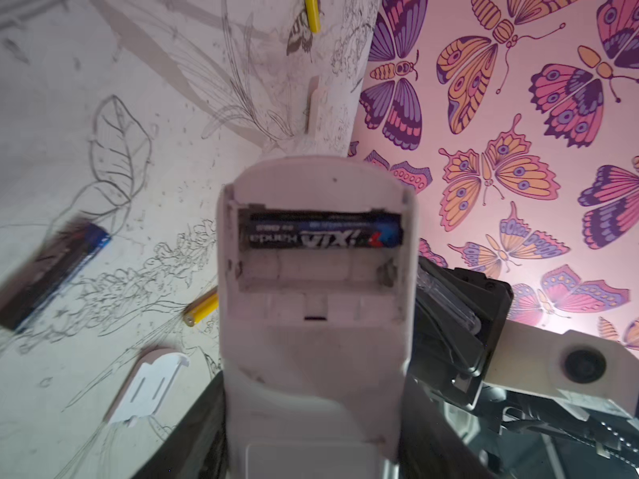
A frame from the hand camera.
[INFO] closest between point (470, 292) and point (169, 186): point (169, 186)
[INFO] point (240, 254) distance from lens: 74 mm
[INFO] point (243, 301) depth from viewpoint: 74 mm
